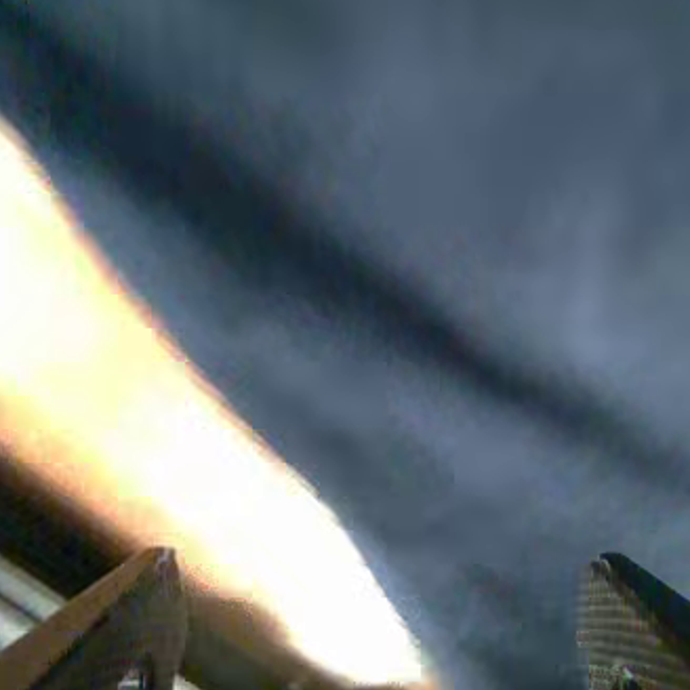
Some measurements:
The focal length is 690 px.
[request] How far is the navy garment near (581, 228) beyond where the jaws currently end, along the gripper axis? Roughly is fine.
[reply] 5 centimeters.
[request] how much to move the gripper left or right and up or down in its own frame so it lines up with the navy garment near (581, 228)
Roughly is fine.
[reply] 4 centimeters to the right; 4 centimeters up.
